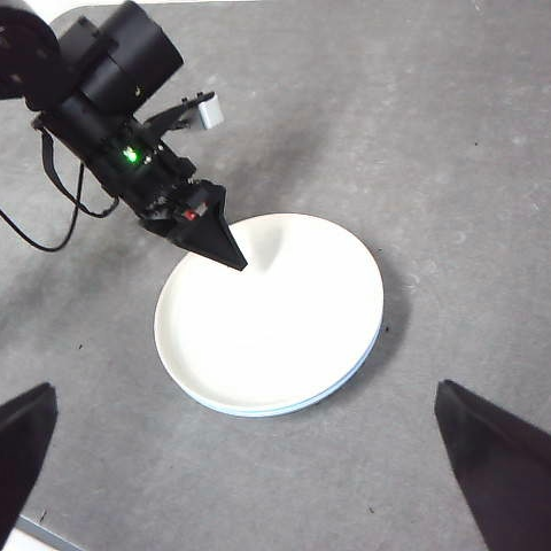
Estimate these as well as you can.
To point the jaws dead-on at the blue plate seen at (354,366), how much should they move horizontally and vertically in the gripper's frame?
right by 85 mm and down by 144 mm
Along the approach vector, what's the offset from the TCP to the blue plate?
250 mm
